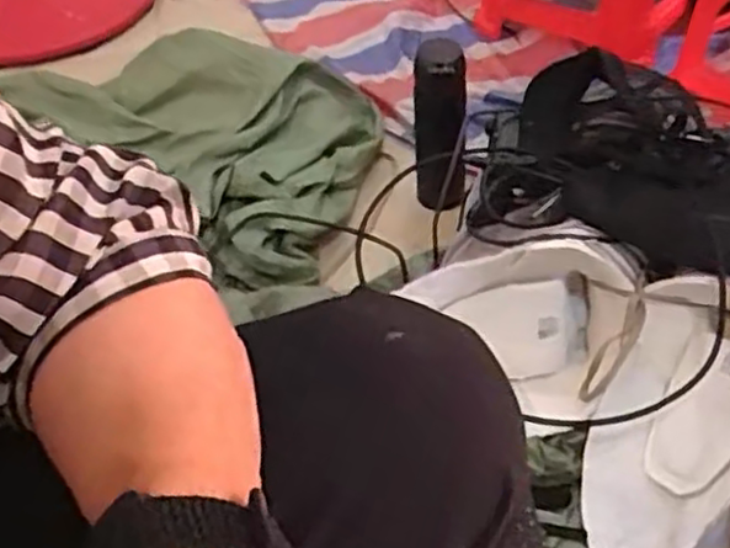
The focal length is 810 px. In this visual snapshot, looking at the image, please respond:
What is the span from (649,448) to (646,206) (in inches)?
8.64

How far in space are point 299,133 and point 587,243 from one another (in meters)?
0.516

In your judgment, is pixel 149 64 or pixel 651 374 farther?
pixel 149 64

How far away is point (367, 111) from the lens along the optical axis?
119.7cm

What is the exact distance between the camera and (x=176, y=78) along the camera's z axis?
1169 millimetres

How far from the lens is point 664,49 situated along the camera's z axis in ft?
4.311

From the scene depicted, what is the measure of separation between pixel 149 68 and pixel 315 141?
271mm

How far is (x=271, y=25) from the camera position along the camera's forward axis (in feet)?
4.910

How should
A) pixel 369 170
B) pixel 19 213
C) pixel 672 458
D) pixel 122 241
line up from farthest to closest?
pixel 369 170 > pixel 672 458 > pixel 122 241 > pixel 19 213

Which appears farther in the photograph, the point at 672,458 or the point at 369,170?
the point at 369,170

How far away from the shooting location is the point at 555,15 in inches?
55.36

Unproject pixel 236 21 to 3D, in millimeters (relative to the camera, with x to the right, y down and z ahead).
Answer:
(-243, -485, 1548)

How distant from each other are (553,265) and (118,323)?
1.778 feet

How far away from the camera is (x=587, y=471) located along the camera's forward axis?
2.405 feet

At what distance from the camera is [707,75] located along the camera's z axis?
1258mm

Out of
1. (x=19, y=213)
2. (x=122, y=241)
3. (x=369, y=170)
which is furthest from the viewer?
(x=369, y=170)

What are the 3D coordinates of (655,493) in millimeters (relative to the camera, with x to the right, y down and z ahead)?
(255, 191, 705)

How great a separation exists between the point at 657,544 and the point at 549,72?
522 mm

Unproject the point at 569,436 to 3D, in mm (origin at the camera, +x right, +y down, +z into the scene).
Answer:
(193, 151, 758)

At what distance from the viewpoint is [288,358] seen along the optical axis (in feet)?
1.105

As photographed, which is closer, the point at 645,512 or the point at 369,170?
the point at 645,512

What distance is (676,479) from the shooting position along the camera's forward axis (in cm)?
69.9

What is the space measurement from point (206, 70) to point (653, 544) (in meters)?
0.839
